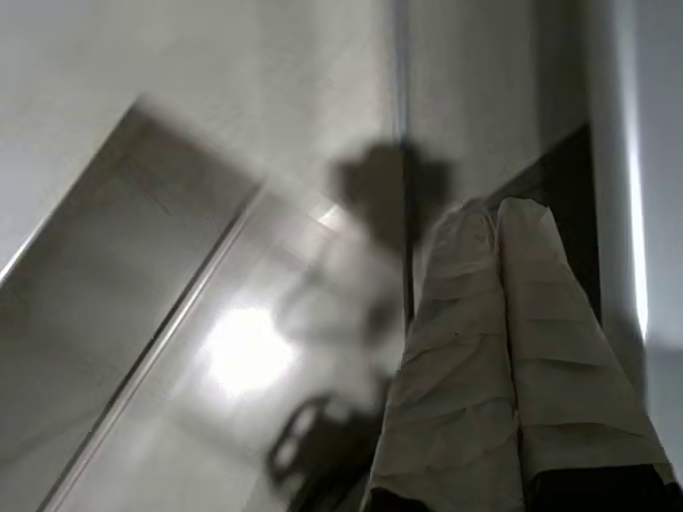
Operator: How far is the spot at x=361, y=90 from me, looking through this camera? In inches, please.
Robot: approximately 16.2 inches
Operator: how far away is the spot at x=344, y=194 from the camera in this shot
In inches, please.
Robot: approximately 16.0 inches
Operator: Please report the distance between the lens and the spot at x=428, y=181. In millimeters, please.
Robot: approximately 409 millimeters
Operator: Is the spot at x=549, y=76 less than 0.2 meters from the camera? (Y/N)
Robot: N
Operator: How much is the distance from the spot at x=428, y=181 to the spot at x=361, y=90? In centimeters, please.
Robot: approximately 7.3 centimeters
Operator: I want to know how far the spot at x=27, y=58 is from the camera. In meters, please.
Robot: approximately 0.401 meters
